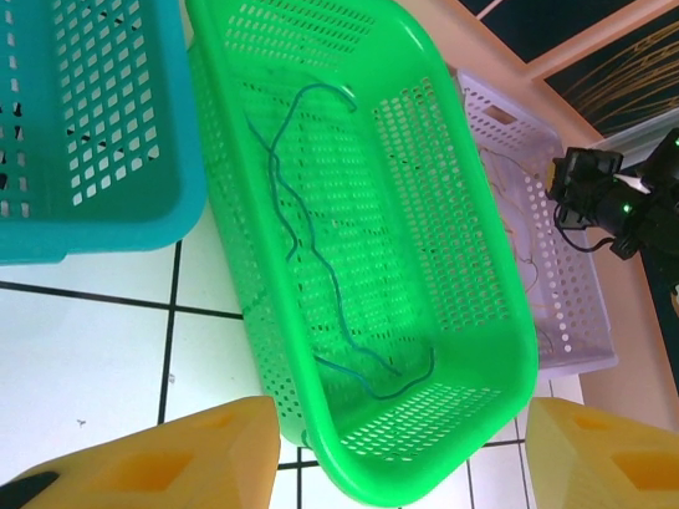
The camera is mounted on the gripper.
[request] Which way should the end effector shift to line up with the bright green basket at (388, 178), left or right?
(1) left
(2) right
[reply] 1
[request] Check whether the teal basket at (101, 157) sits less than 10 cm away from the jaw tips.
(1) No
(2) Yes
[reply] 1
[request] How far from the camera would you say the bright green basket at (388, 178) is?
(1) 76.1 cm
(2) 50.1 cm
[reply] 2
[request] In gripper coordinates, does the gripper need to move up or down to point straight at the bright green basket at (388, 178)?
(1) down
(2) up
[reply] 1
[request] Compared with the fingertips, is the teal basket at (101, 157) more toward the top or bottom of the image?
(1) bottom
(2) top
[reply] 2
